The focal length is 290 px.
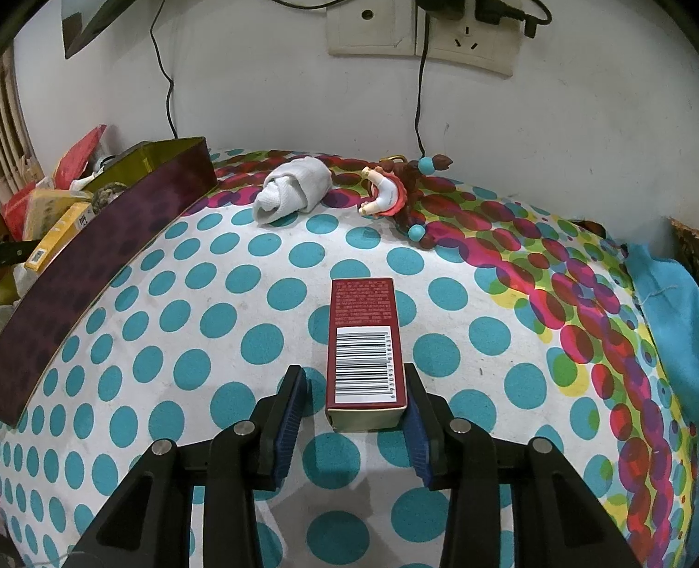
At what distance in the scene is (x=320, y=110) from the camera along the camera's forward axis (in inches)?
9.12

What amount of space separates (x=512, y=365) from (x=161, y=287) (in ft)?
0.637

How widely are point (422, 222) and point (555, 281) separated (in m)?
0.092

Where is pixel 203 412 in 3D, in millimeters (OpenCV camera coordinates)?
(-60, 52, 98)

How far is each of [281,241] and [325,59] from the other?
0.569 feet

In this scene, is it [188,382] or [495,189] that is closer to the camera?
[188,382]

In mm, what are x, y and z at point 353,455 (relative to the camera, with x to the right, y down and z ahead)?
(1, 60, 87)

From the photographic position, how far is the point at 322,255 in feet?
0.512

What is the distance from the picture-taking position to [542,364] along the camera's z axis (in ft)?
0.342

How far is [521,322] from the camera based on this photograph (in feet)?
0.395

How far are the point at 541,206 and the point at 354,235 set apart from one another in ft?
0.579

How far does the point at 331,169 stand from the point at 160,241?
151mm

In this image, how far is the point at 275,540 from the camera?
65 mm

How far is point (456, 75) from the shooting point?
0.165 meters

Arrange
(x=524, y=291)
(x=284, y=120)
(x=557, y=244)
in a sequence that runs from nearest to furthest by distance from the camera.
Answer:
(x=524, y=291) < (x=557, y=244) < (x=284, y=120)

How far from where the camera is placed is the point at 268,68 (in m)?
0.212

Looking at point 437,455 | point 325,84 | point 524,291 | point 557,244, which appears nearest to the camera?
point 437,455

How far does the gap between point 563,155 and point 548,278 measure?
120mm

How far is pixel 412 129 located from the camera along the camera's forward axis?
0.215m

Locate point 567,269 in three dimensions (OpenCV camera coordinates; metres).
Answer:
(0.139, -0.012, 0.144)

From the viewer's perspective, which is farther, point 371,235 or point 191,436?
point 371,235

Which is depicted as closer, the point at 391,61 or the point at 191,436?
the point at 191,436

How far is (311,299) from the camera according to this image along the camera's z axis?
5.34 inches
